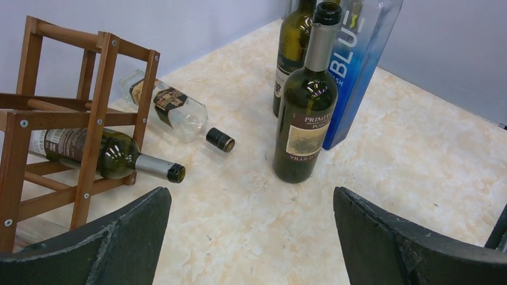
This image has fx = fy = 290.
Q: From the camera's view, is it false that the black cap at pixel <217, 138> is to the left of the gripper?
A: no
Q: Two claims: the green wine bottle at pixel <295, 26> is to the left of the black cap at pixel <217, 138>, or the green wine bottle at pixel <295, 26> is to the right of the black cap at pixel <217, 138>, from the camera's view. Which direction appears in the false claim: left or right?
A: left
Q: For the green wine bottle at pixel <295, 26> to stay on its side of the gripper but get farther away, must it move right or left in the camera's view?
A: right
